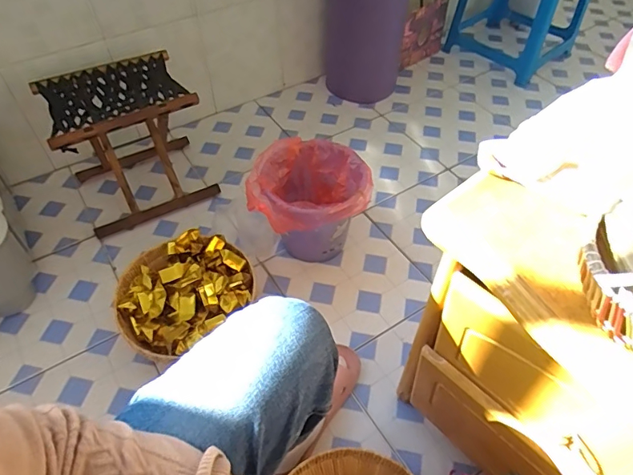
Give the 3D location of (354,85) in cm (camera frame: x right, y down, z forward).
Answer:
(14.0, -56.0, 166.5)

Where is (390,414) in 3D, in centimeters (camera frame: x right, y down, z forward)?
(14.1, 33.7, 86.7)

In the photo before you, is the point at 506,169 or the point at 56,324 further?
the point at 56,324

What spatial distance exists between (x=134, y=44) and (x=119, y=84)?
0.739 feet

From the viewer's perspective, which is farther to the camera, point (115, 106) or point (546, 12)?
point (546, 12)

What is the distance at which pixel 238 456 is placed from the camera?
390 millimetres

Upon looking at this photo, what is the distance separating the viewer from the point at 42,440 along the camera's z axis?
0.299 m

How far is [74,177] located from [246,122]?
1.756 feet

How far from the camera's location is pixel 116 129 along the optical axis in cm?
98.9

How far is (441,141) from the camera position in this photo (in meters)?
1.404

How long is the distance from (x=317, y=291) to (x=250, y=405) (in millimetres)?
650

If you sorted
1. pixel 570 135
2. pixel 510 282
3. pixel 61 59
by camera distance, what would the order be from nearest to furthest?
pixel 510 282, pixel 570 135, pixel 61 59

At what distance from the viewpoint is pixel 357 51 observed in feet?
5.182

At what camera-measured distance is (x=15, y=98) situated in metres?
1.154

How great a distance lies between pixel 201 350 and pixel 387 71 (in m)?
1.422

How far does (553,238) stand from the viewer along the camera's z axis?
49.6cm

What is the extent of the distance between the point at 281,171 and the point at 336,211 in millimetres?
187

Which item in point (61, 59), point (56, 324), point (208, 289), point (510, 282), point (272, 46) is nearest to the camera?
point (510, 282)

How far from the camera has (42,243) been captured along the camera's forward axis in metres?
1.151

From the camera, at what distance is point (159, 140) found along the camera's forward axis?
1.176 meters

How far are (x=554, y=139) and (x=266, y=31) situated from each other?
3.869 ft

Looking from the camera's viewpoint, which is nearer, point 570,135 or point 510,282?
point 510,282

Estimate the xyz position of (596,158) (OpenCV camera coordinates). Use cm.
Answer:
(30.1, -8.5, 48.9)
